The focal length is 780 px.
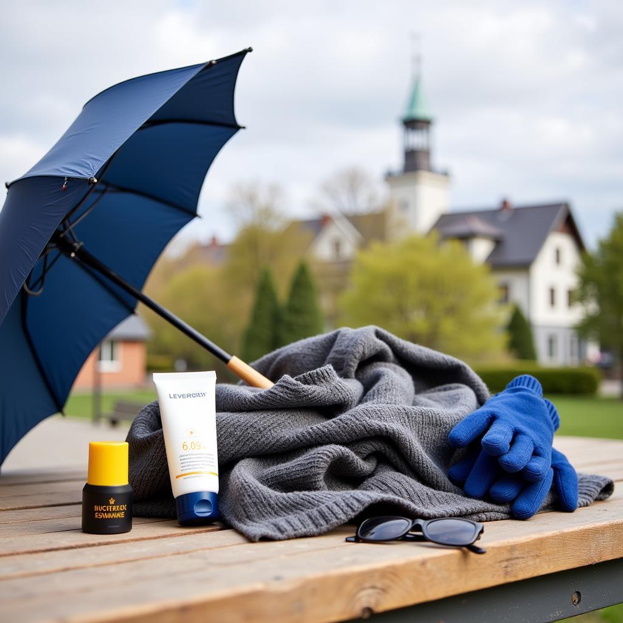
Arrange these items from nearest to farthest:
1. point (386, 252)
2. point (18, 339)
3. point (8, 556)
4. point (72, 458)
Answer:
point (8, 556) < point (18, 339) < point (72, 458) < point (386, 252)

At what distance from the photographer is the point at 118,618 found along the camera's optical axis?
111 cm

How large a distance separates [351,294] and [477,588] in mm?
21974

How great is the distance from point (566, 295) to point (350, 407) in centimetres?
3716

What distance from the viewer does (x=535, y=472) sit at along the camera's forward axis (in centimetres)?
201

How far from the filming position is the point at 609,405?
59.5ft

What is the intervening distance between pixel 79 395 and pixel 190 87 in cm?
2363

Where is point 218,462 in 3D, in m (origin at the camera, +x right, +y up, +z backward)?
(-0.24, -0.39, -2.01)

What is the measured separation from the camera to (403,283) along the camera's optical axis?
74.4 feet

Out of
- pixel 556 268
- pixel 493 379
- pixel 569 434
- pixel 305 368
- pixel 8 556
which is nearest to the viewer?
pixel 8 556

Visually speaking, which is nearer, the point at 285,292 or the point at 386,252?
the point at 386,252

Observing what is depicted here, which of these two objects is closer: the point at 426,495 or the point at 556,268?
the point at 426,495

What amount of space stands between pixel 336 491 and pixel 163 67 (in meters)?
1.47

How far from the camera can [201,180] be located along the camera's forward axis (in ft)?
11.2

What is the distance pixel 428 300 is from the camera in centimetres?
2255

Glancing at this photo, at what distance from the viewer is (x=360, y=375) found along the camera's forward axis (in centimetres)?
238

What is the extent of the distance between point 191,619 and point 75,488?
1.68 m

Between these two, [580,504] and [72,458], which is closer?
[580,504]

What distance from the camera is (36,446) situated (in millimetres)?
9938

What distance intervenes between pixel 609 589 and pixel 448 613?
25.3 inches

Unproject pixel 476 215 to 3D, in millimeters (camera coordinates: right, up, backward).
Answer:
(8122, 4712, -38562)

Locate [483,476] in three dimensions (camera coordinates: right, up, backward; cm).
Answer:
(46, -44, -208)

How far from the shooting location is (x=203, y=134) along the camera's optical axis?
3.20m
